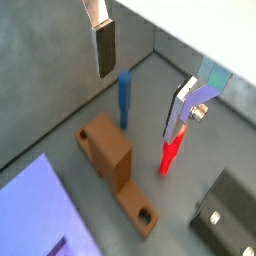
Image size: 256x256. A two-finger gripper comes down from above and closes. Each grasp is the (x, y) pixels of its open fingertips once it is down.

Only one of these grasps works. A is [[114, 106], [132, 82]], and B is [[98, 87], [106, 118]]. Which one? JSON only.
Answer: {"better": "A", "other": "misses"}

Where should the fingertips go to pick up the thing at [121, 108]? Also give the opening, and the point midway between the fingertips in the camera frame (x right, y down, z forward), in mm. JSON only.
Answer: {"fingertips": [[113, 94], [136, 94]], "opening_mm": 42, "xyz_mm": [0, -46, 279]}

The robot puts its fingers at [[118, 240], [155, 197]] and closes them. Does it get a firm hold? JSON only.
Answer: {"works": false, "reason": "off_balance"}

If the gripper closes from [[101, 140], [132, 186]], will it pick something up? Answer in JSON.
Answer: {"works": false, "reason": "finger_hits_object"}

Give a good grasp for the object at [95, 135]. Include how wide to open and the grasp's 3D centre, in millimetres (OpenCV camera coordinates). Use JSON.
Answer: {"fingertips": [[87, 176], [134, 139]], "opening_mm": 78, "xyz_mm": [-18, 29, 221]}

